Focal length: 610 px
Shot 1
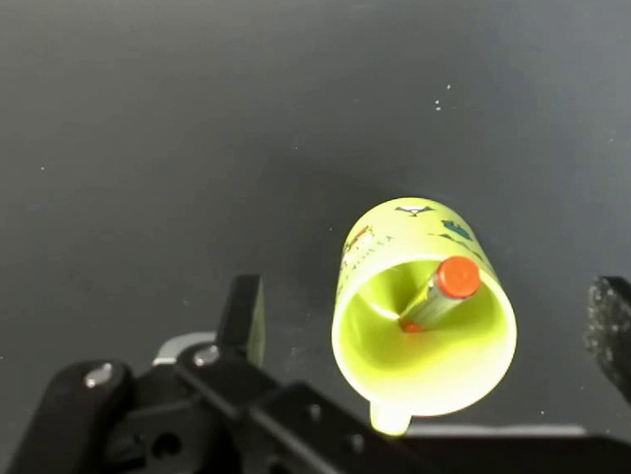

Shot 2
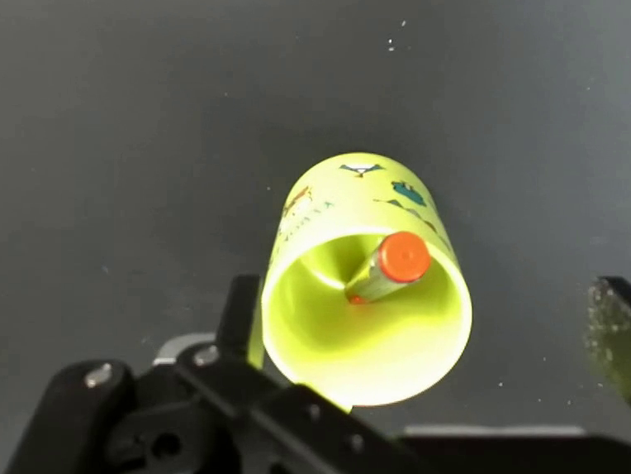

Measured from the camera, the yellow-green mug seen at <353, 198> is 10.3 inches away.
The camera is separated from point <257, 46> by 11.8 inches.
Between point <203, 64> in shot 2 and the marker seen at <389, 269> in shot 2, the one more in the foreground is the marker seen at <389, 269> in shot 2.
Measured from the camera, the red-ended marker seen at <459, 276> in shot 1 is 10.1 inches away.
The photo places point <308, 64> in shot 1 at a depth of 13.6 inches.
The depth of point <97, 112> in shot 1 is 14.4 inches.
